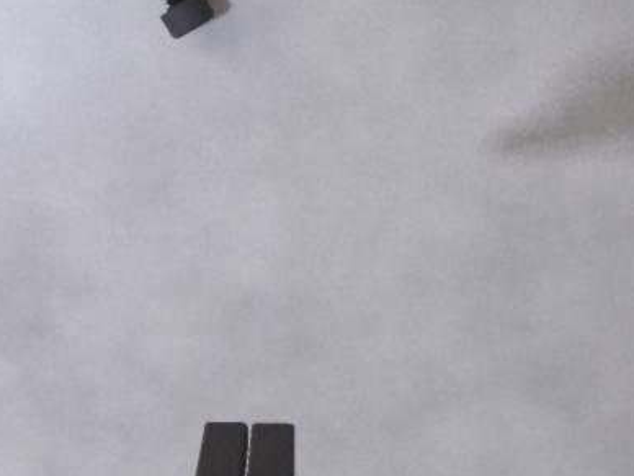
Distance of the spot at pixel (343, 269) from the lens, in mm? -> approximately 342 mm
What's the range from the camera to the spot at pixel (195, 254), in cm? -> approximately 34.0 cm
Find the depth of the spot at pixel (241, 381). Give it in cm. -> approximately 36.6 cm
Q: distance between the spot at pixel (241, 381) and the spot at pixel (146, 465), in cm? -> approximately 6.8 cm
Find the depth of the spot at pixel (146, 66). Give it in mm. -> approximately 306 mm
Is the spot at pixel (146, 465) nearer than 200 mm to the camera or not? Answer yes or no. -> no
